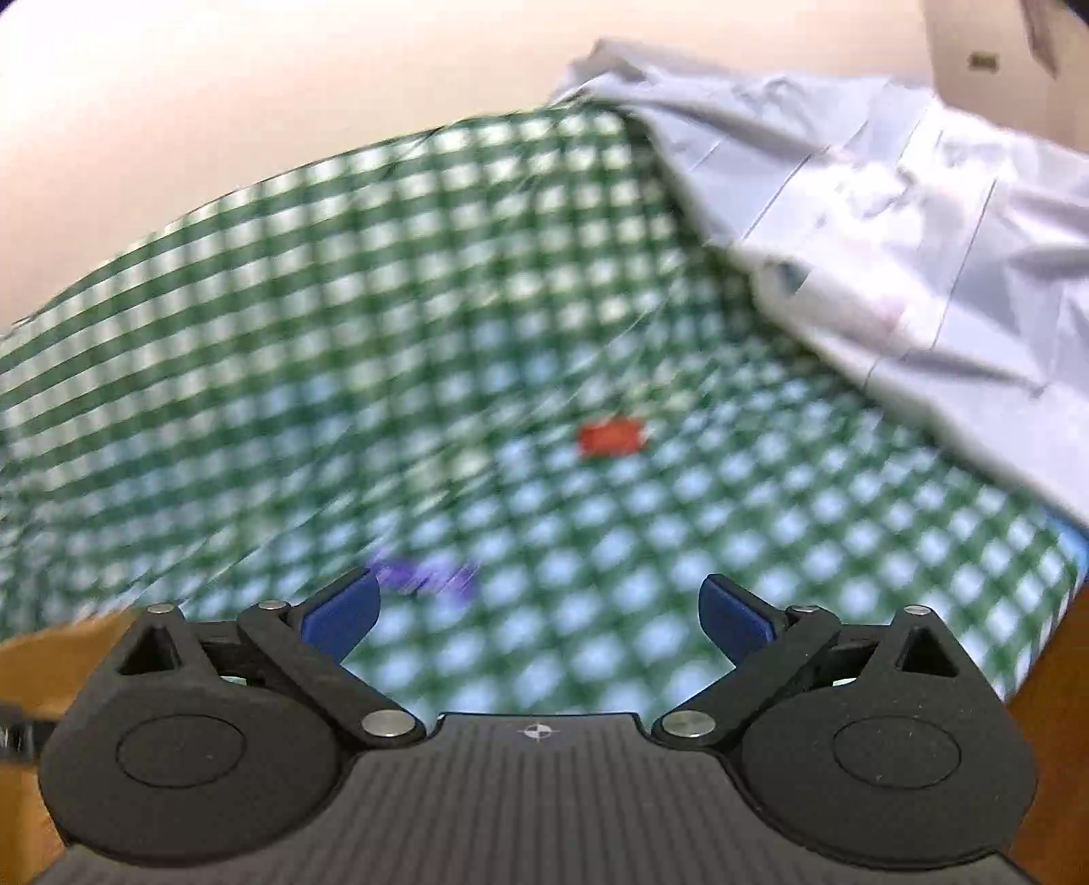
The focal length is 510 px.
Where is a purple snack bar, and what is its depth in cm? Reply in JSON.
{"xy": [426, 577], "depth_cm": 50.1}
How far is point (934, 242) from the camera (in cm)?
54.4
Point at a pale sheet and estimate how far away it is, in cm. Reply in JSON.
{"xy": [885, 239], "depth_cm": 59.1}
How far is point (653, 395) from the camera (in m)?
0.684
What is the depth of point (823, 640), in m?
0.073
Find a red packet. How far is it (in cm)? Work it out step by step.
Location: (611, 438)
Endpoints: (578, 444), (644, 431)
Span in the image = sqrt((644 - 578)^2 + (444 - 431)^2) = 67 px
True span ≈ 8.6 cm
Distance from the camera = focal length * true span / span in the image = 510 * 8.6 / 67 = 65.5 cm
